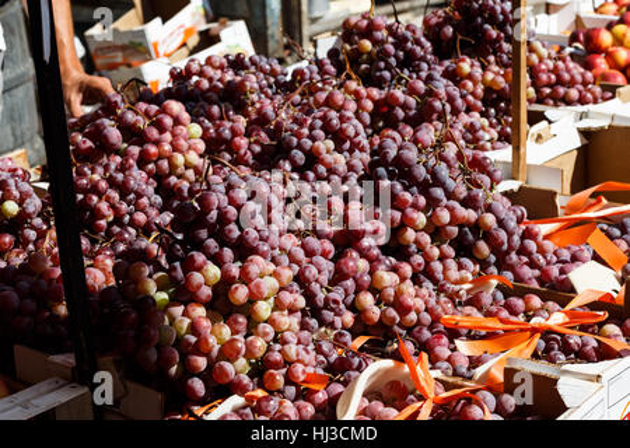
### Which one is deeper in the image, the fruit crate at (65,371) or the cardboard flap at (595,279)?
the cardboard flap

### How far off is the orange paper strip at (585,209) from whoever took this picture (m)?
1.322 m

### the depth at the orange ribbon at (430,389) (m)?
0.992 m

